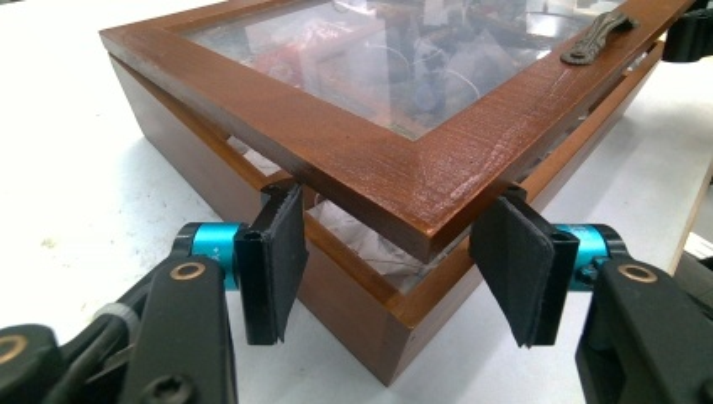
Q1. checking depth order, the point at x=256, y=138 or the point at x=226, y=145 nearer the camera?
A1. the point at x=256, y=138

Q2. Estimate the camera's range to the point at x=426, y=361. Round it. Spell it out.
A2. fourteen centimetres

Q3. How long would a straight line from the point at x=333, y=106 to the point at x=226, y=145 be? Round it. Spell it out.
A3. five centimetres

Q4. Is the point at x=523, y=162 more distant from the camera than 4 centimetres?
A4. yes

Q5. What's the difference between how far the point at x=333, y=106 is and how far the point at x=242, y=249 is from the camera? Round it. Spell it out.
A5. three centimetres

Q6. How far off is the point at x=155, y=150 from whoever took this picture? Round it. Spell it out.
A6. twenty-one centimetres

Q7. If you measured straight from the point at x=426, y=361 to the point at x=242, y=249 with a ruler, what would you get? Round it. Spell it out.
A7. nine centimetres

